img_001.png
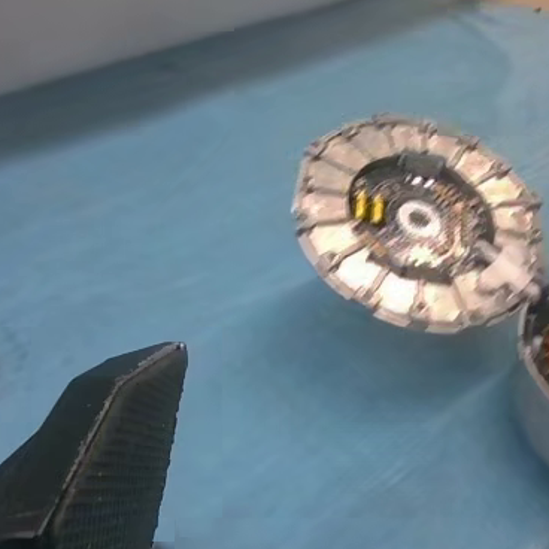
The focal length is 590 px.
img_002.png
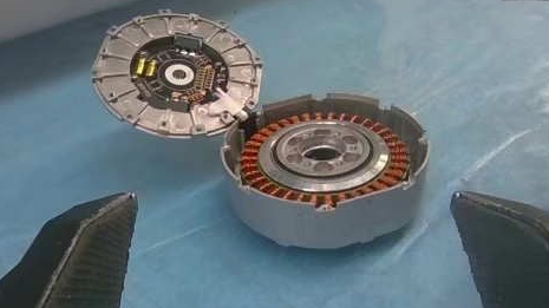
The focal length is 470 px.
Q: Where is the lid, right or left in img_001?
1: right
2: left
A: 1
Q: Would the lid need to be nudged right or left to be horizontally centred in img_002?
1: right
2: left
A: 1
